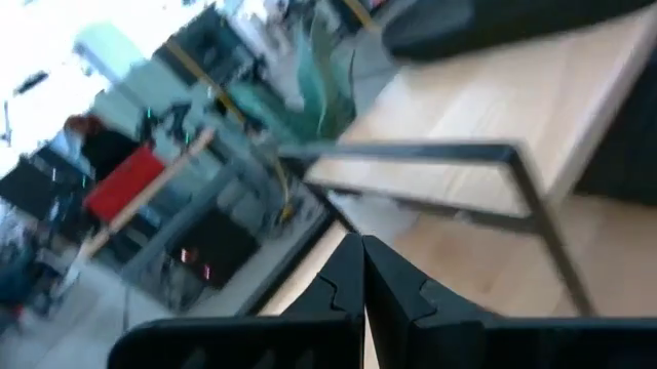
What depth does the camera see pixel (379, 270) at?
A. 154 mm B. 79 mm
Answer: B
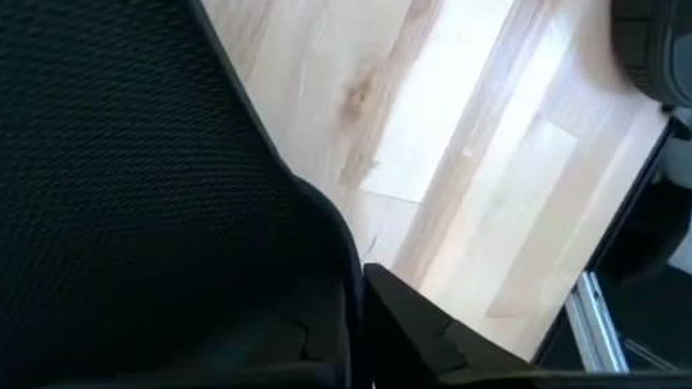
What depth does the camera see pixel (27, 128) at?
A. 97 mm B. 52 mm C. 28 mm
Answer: A
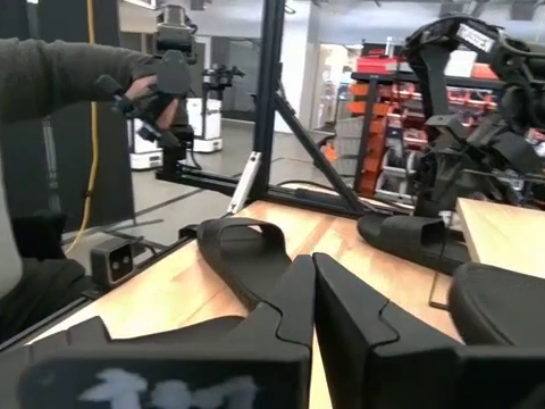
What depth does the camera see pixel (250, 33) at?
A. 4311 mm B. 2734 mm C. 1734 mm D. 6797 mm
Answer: A
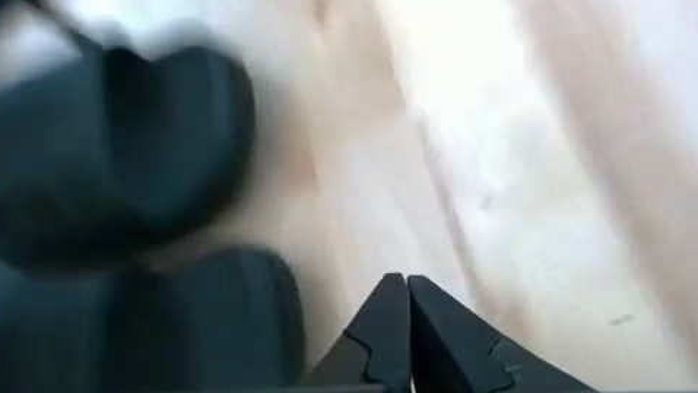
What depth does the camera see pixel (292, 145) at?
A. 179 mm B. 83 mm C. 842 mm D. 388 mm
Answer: A
